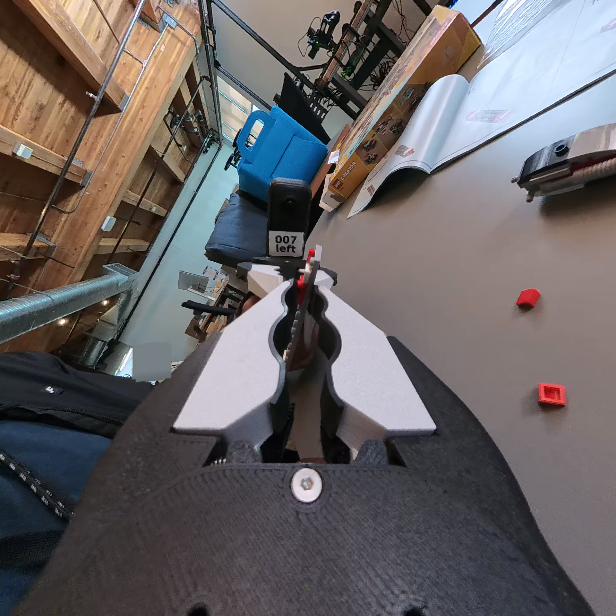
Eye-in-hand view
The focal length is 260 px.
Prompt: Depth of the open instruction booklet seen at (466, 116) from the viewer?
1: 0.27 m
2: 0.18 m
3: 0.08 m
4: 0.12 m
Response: 1

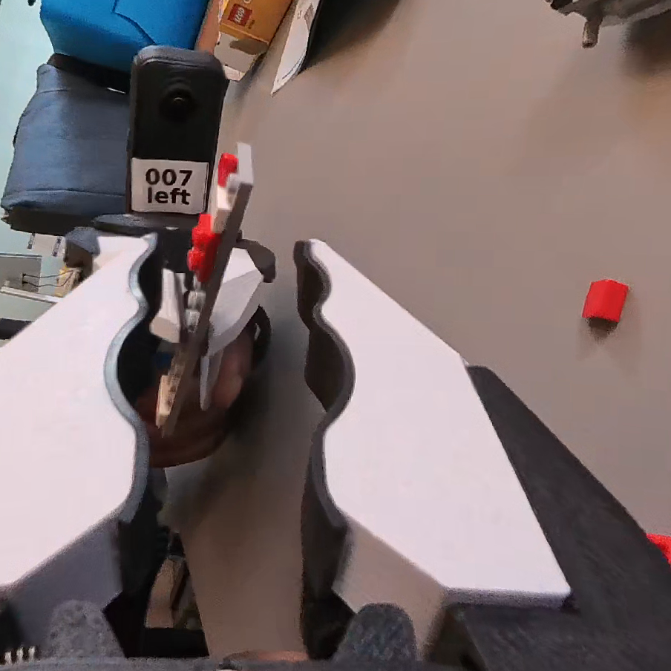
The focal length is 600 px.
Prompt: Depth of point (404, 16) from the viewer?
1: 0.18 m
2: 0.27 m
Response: 2

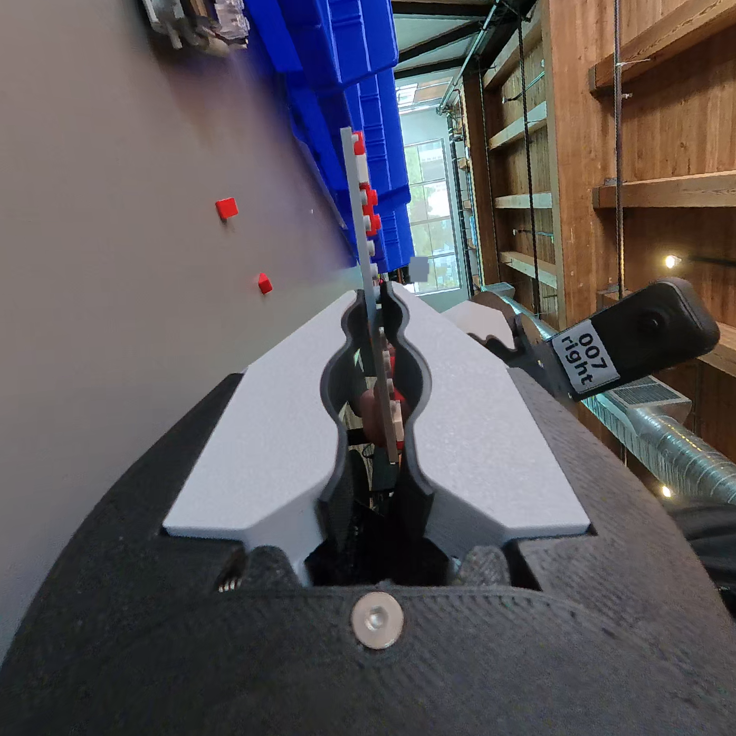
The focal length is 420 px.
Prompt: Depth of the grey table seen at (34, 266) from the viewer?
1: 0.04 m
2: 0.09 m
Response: 2

